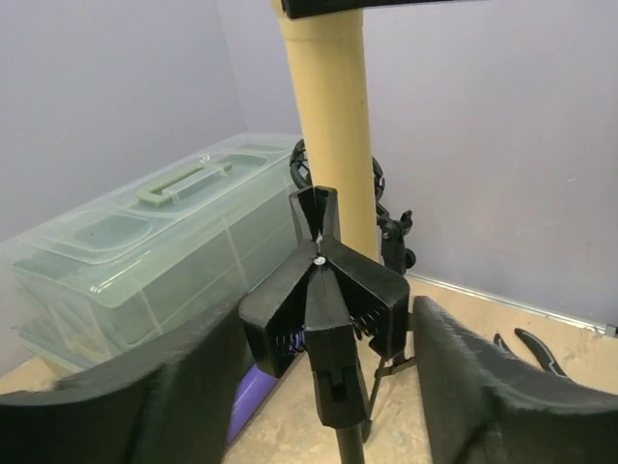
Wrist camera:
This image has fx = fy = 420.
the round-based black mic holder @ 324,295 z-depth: 5.0 in.
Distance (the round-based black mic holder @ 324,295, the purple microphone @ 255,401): 15.0 in.
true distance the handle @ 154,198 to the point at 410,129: 14.1 in.
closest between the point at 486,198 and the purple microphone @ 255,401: The purple microphone @ 255,401.
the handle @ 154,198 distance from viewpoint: 19.5 in.
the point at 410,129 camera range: 23.5 in.
